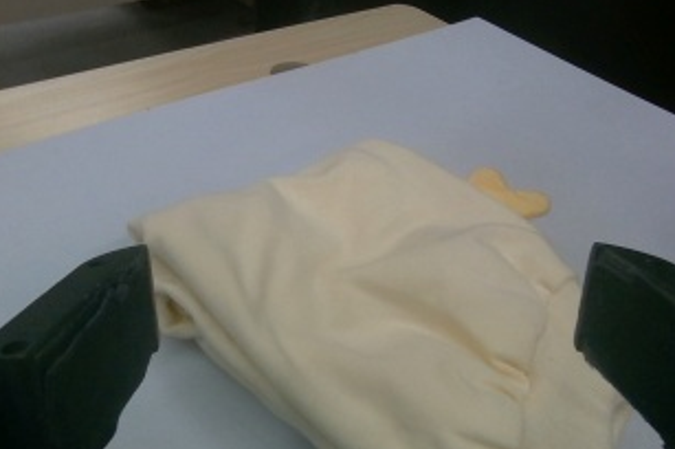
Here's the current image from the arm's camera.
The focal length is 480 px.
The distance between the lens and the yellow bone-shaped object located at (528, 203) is 24 centimeters.
